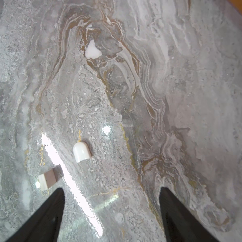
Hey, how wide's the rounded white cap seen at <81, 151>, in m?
0.018 m
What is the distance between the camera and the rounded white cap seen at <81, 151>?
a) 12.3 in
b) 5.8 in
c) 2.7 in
b) 5.8 in
